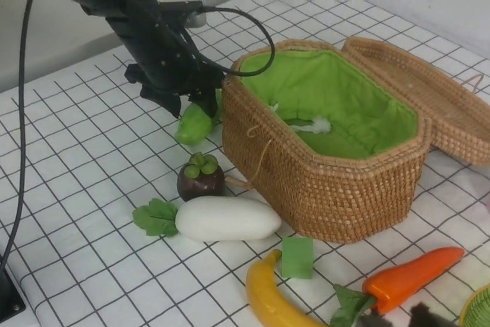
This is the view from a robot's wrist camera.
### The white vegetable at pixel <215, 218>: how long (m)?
0.128 m, roughly.

